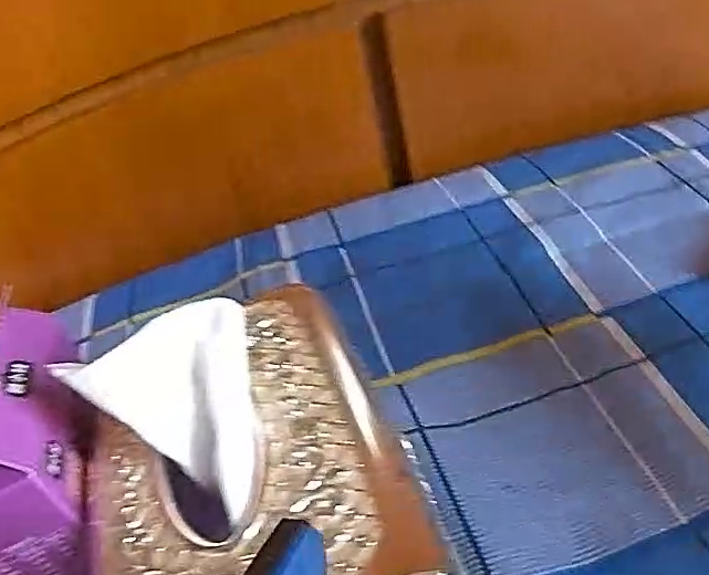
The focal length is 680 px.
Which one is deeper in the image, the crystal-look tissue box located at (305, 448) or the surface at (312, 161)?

The surface at (312, 161)

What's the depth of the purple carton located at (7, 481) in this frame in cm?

22.1 centimeters

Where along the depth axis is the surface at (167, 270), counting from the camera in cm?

55.0 centimeters

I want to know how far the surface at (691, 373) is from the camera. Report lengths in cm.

33.6 centimeters

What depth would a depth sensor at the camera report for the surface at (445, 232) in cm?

49.6 centimeters

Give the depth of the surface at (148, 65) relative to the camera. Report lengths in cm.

49.2 centimeters

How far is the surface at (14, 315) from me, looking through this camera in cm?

28.2 centimeters

